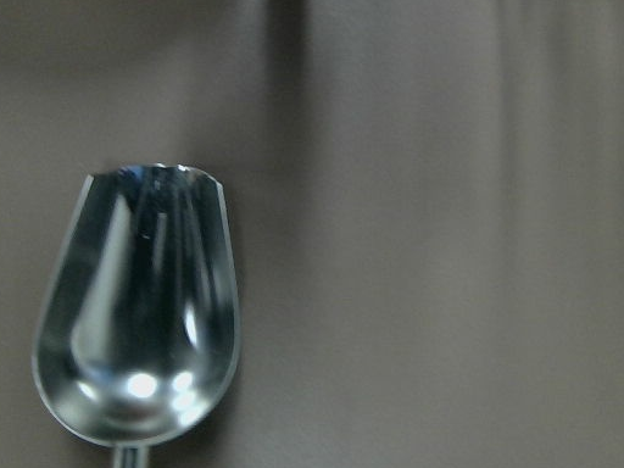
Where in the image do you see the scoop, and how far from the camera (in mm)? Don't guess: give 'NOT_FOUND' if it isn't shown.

x=139, y=328, 297 mm

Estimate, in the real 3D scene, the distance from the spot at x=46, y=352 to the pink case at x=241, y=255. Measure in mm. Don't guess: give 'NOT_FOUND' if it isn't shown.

NOT_FOUND

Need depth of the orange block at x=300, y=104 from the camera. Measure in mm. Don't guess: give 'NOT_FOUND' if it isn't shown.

NOT_FOUND

